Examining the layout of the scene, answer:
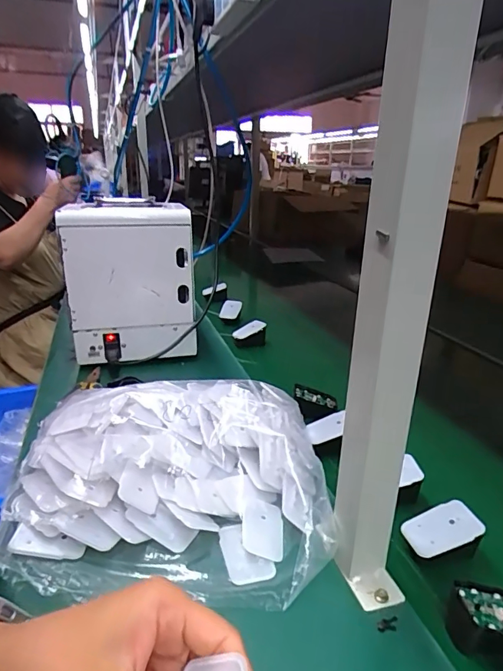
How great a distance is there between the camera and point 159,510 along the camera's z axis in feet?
1.472

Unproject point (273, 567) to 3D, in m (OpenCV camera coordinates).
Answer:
(0.020, 0.213, 0.407)

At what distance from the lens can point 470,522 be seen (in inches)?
16.60

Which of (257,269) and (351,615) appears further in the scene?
(257,269)

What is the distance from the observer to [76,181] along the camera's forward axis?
4.402ft

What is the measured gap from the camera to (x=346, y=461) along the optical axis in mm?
482

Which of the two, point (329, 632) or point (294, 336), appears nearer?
point (329, 632)

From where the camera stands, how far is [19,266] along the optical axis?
4.768 ft

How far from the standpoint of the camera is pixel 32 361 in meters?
1.489

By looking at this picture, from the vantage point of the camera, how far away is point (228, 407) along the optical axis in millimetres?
540

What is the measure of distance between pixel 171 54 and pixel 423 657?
50.56 inches

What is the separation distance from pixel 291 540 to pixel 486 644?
17.5 cm

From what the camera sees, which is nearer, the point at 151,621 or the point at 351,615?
the point at 151,621

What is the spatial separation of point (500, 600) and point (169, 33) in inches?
49.72

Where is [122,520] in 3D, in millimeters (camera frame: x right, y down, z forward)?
(-125, 180, 431)

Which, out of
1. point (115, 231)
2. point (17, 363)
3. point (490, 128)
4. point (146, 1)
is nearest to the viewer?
point (115, 231)

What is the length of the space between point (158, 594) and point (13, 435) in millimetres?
712

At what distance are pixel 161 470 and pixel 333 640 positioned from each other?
228mm

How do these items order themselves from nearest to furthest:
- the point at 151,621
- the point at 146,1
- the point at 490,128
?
the point at 151,621, the point at 490,128, the point at 146,1

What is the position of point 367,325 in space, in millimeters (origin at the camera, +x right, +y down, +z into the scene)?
(95, -8, 364)

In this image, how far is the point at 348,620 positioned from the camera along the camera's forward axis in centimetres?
36.3

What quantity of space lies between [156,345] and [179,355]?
46 mm

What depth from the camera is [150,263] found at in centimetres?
76.6
